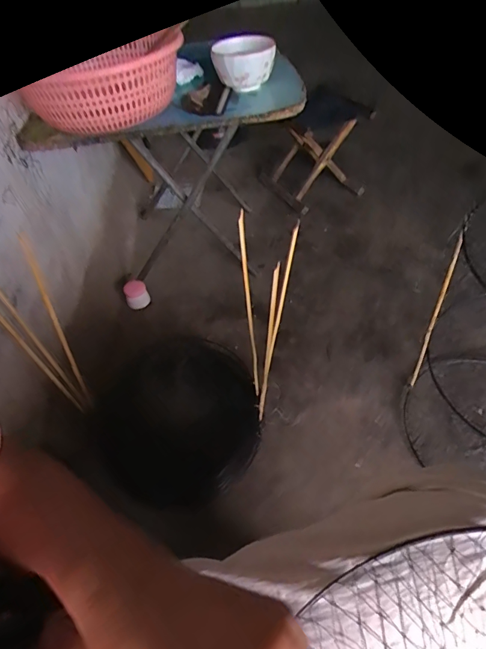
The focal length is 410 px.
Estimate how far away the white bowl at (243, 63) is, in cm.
86.6
